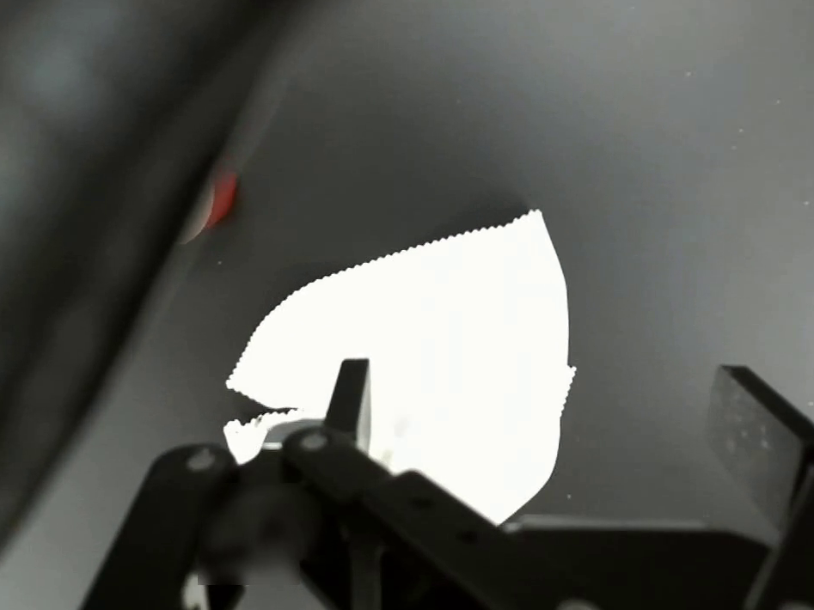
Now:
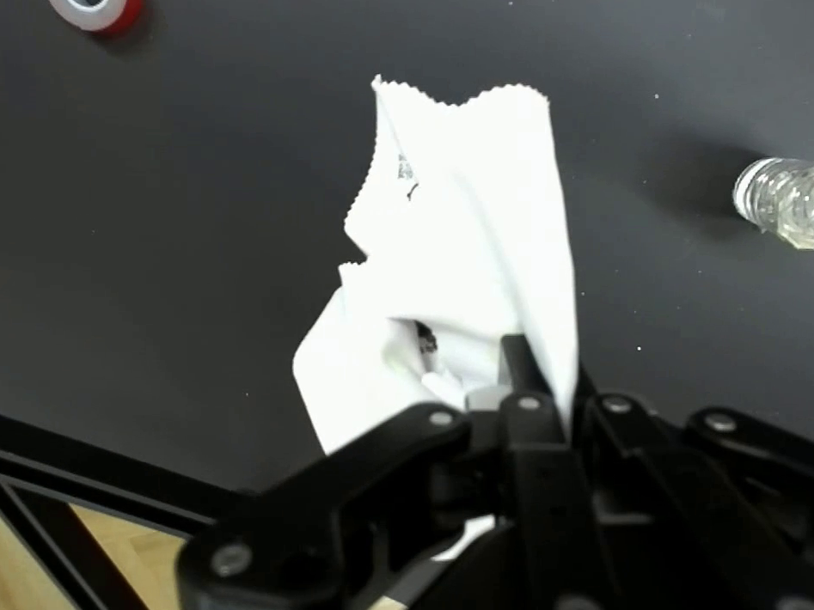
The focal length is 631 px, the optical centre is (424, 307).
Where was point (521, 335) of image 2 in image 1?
moved
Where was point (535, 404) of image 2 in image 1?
on the gripper
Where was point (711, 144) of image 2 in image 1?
out of view
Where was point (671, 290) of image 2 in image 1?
out of view
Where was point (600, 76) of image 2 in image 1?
out of view
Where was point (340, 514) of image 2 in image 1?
on the gripper
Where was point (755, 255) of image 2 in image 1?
out of view
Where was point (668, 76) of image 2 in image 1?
out of view
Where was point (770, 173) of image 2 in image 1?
out of view
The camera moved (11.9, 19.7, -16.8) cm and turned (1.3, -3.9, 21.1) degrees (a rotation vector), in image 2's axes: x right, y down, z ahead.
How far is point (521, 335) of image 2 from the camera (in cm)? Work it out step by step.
In image 1: it moved, so can't triangulate
Depth ≈ 16.6 cm
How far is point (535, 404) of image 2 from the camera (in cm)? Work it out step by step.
In image 1: it moves with the camera, so can't triangulate
Depth ≈ 12.8 cm
